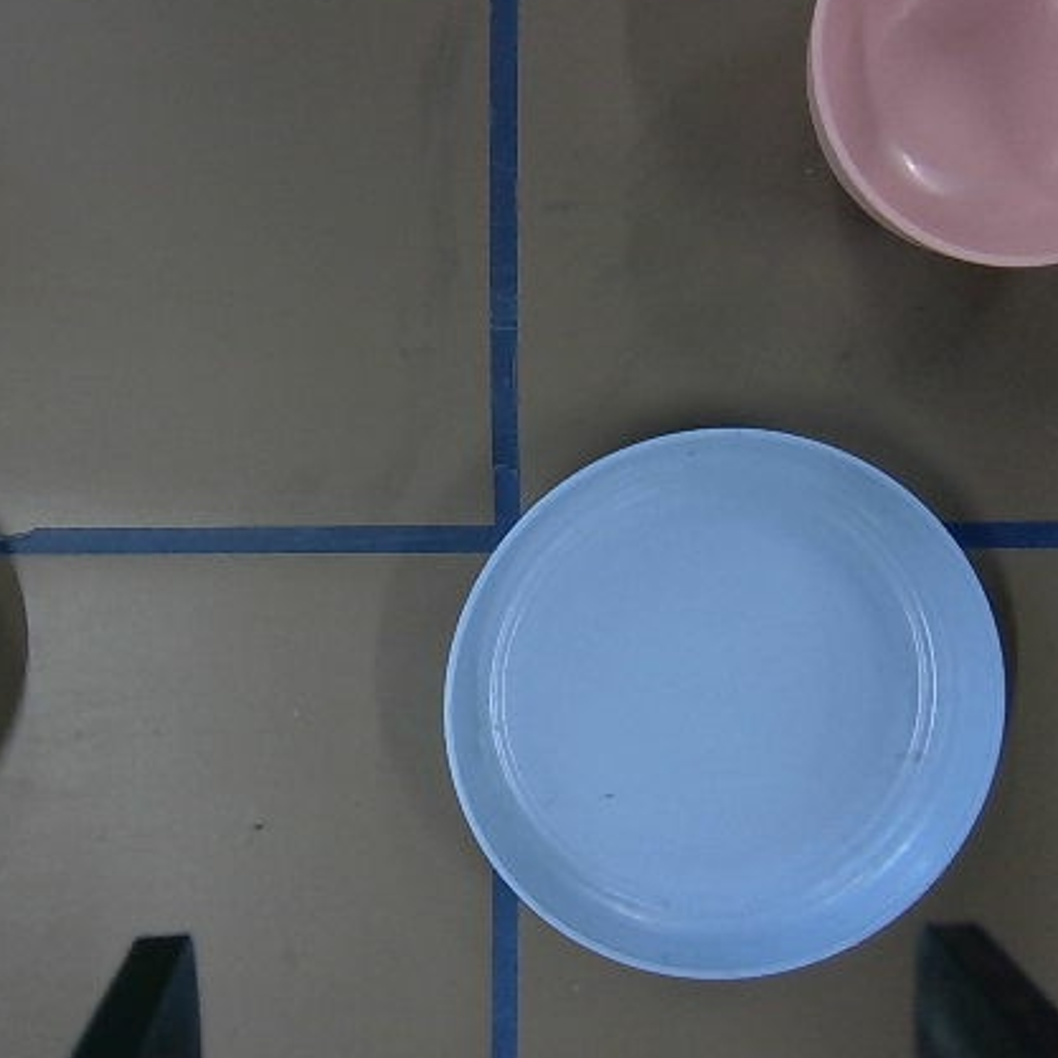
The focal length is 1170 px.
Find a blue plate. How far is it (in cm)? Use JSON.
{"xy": [724, 696], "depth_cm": 44.0}
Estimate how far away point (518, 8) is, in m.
0.421
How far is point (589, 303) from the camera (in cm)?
43.0
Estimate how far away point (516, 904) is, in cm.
45.0
